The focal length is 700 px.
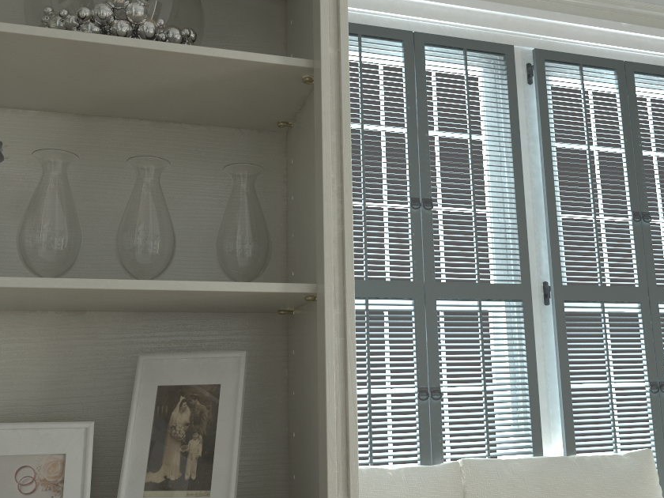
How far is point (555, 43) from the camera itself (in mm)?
2879

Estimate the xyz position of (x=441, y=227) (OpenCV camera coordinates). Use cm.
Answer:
(41, -8, 262)

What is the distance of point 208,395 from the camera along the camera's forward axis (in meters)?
1.24

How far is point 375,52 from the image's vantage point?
8.78 ft

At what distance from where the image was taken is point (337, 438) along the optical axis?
1.11m

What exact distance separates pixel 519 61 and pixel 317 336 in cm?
206

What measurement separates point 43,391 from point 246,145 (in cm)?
65

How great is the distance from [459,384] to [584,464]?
1.70 feet

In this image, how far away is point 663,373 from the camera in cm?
268

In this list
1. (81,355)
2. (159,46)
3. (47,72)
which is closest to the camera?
(159,46)

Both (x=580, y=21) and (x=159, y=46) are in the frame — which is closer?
(x=159, y=46)

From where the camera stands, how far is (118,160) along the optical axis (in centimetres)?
147

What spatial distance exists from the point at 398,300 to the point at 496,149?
0.74m

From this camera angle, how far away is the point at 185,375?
127cm

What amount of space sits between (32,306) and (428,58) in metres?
1.91

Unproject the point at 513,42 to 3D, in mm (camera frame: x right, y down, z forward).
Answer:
(735, -838, 2821)

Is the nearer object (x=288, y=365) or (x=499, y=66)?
(x=288, y=365)

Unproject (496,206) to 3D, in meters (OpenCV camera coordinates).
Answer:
(0.62, -0.16, 2.63)

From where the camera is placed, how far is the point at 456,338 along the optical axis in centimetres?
247

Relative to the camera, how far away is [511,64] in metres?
2.76

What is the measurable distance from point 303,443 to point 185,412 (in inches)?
9.3

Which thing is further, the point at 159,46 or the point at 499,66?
the point at 499,66

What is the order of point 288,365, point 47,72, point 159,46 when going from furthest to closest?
point 288,365
point 47,72
point 159,46
